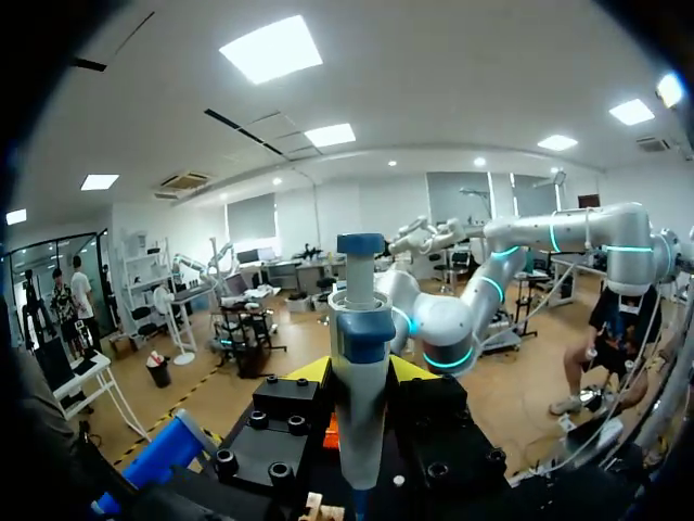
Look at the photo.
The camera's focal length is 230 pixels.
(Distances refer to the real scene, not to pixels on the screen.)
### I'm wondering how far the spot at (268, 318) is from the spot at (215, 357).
roughly 0.95 meters

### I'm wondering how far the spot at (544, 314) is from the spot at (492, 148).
roughly 2.85 meters

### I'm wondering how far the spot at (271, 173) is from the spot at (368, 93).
roughly 2.47 meters

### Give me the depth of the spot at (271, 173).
roughly 3.62 meters

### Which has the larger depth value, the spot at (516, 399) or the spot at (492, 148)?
the spot at (492, 148)

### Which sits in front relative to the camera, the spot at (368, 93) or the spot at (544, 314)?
the spot at (368, 93)

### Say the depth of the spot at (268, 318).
roughly 3.00 meters

